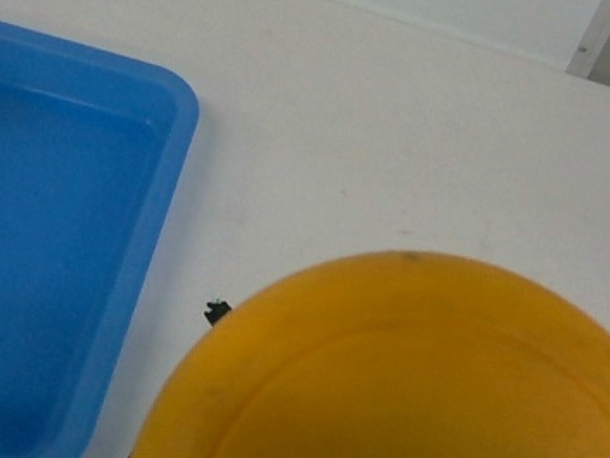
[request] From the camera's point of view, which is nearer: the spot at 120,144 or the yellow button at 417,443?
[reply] The yellow button at 417,443, by the look of it.
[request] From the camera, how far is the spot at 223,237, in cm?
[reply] I'd estimate 40 centimeters.
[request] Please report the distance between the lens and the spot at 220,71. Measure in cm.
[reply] The spot at 220,71 sits about 47 centimeters away.
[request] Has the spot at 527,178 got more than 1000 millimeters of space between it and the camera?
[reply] no
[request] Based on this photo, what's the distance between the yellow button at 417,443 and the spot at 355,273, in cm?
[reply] My estimate is 2 centimeters.
